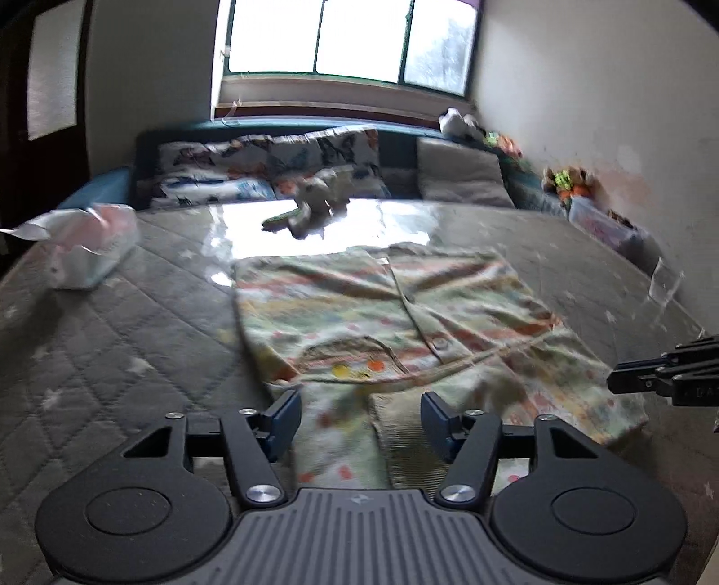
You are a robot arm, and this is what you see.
Input: Estimate the distance from the camera to point (443, 44). A rough figure will do.
Output: Approximately 2.1m
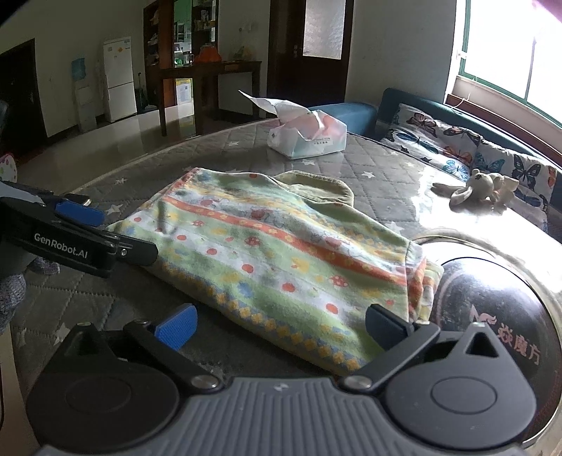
Input: Estimate the distance from the camera to point (94, 225). A rough figure will do.
Output: Approximately 0.2m
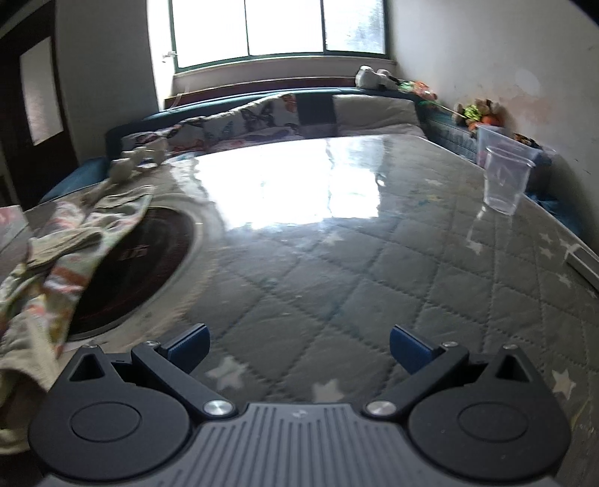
Input: Estimate the distance from the camera to point (213, 126). A rough figure will do.
Output: Approximately 1.5m
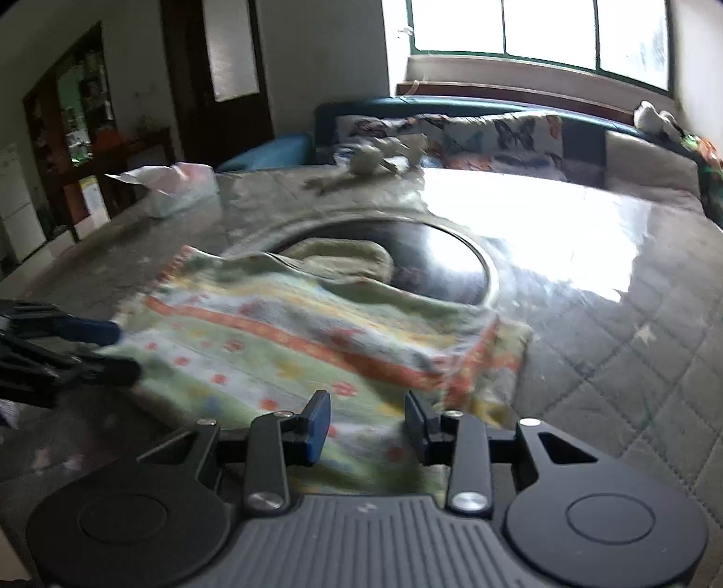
Input: Estimate the distance from the camera to point (148, 59). A rough figure will do.
Output: Approximately 1.9m
